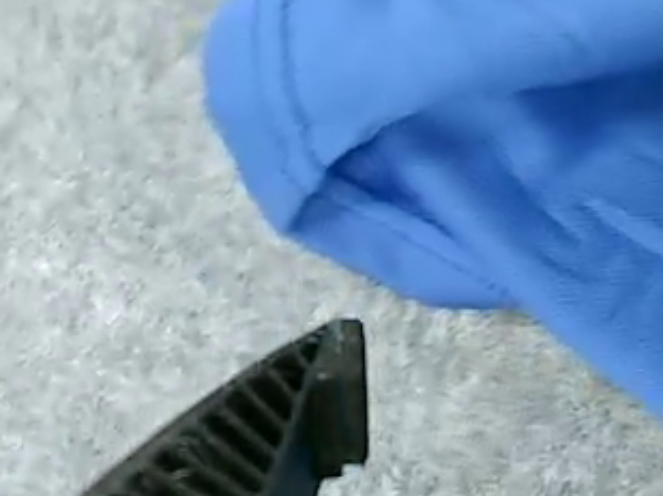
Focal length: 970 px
Given pixel (318, 460) and pixel (97, 374), the farther one from the lens is pixel (97, 374).
Given pixel (219, 443) and pixel (367, 355), the farther one from the lens is pixel (367, 355).
Given pixel (198, 181) and pixel (264, 434), the farther one from the lens is pixel (198, 181).
The distance between the lens and pixel (458, 162) is 19.0 cm.
